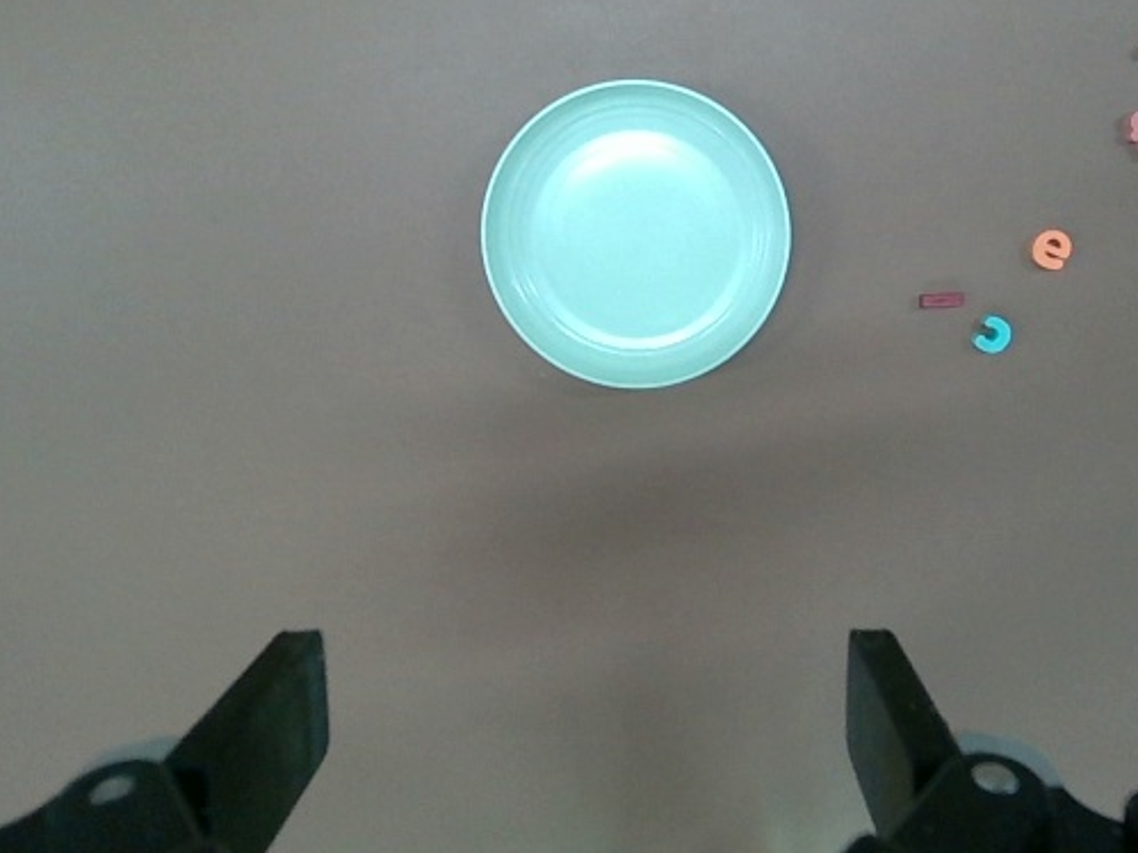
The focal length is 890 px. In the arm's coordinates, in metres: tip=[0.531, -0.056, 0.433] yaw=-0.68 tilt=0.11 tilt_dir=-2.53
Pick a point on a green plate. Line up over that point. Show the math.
Green plate: pixel (635, 220)
Where the gripper would land: (649, 283)
Offset right in the image ≈ -0.008 m
Offset up in the image ≈ 0.042 m
Image right, in the arm's axes = (cos(yaw), sin(yaw)) = (cos(-0.68), sin(-0.68)) = (0.778, -0.629)
Image up, in the arm's axes = (-sin(yaw), cos(yaw)) = (0.629, 0.778)
Move = offset right × image right + offset up × image up = -0.008 × (0.778, -0.629) + 0.042 × (0.629, 0.778) = (0.020, 0.038) m
New position = tip + move = (0.531, -0.056) + (0.020, 0.038) = (0.551, -0.018) m
Distance to move = √(0.020² + 0.038²) = 0.043 m
Lined up before the move (within 0.02 m)? 0.043 ≥ 0.02, so no
